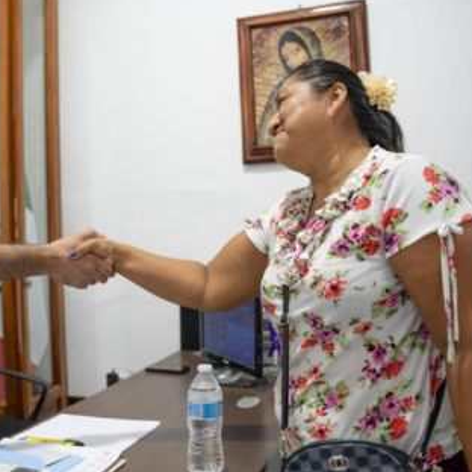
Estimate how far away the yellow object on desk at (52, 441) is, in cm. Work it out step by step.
Edge pixels: (20, 439), (83, 443)
True size ≈ 16.1 cm
Apparent size = √((83 − 20)² + (443 − 439)²) = 63 px
Focal length ≈ 550 px
Depth = focal length × true size ÷ apparent size = 550 × 16.1 ÷ 63 = 140.6 cm
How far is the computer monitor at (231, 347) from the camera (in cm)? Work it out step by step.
Edge pixels: (254, 298), (254, 386)
True size ≈ 33.1 cm
Apparent size = 386 − 298 = 88 px
Depth = focal length × true size ÷ apparent size = 550 × 33.1 ÷ 88 = 206.9 cm
